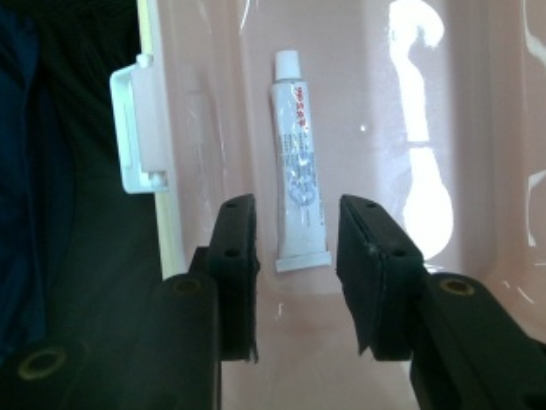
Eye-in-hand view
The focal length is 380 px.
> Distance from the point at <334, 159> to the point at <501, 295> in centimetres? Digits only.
13.1
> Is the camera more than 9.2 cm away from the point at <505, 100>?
yep
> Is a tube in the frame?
yep
